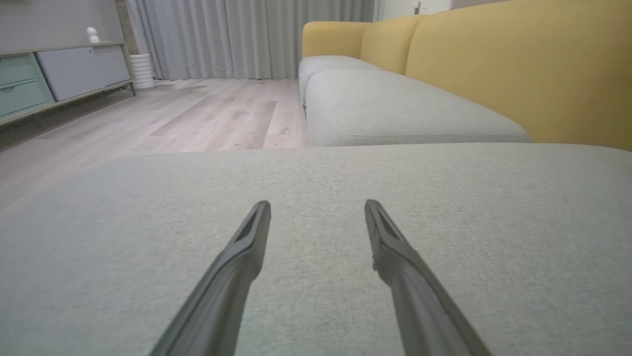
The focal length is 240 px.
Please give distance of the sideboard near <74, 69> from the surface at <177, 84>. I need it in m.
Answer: about 1.40 m
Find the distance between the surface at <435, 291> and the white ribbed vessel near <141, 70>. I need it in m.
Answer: about 3.49 m
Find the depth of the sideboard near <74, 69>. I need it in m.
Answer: about 1.70 m
